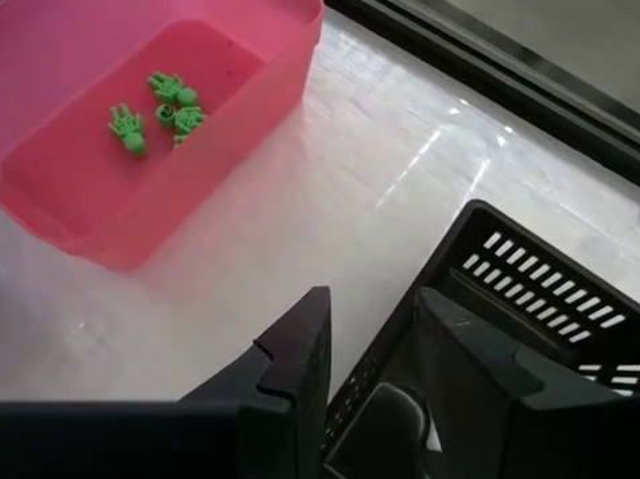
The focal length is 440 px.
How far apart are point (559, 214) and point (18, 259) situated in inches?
12.47

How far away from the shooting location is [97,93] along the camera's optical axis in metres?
0.282

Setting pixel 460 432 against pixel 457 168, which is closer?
pixel 460 432

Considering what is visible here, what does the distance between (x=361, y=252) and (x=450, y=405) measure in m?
0.174

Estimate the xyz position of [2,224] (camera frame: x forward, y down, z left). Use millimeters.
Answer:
(249, -9, 175)

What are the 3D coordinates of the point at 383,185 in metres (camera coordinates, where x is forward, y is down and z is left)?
(0.272, -0.034, -0.040)

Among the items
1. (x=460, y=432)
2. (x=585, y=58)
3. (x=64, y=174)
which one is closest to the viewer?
(x=460, y=432)

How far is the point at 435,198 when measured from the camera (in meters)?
0.270

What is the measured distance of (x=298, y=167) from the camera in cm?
27.3

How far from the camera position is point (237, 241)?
25.3 cm

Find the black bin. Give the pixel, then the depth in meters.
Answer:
(546, 337), 0.234 meters

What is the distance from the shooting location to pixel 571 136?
0.287 m

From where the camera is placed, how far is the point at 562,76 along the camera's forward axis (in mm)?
1421

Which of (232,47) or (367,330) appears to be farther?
(232,47)

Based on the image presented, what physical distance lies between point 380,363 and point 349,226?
0.082 metres

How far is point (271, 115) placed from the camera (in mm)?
261

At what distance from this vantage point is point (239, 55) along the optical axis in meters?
0.299

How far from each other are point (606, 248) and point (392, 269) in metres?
0.138
